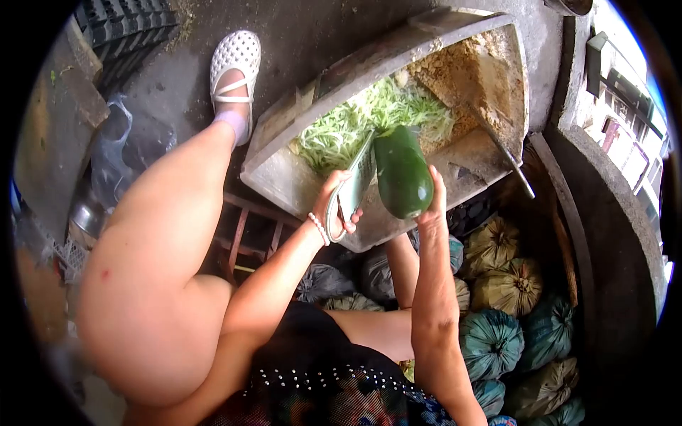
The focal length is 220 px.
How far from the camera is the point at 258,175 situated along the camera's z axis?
0.317m

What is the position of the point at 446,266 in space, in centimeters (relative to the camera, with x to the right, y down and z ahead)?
(18.1, 10.6, 35.0)

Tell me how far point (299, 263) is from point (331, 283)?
0.642 metres

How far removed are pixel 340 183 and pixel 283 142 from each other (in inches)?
4.52

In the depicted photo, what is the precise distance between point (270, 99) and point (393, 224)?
0.393 meters

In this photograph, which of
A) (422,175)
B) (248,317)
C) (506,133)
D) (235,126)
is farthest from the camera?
(506,133)

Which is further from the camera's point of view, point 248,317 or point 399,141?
point 399,141

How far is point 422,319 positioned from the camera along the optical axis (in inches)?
12.15

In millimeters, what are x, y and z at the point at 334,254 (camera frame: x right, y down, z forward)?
(-46, 208, 936)

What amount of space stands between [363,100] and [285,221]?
39.3cm

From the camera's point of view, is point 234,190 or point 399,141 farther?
point 234,190

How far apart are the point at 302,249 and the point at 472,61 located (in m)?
0.504

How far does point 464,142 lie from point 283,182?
0.472m

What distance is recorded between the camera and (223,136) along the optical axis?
10.06 inches

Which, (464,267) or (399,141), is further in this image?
(464,267)

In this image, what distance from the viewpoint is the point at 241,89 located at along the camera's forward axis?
303 mm

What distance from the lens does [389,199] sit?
37.0 centimetres

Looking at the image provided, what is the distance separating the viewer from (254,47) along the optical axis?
0.266 m

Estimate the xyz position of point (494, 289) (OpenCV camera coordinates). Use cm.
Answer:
(61.8, 34.0, 70.1)

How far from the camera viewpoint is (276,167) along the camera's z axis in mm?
369

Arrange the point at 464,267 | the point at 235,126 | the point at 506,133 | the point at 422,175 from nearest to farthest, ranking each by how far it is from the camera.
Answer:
the point at 235,126 < the point at 422,175 < the point at 506,133 < the point at 464,267

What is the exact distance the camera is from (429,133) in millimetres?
495

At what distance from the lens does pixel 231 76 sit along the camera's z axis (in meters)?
0.280
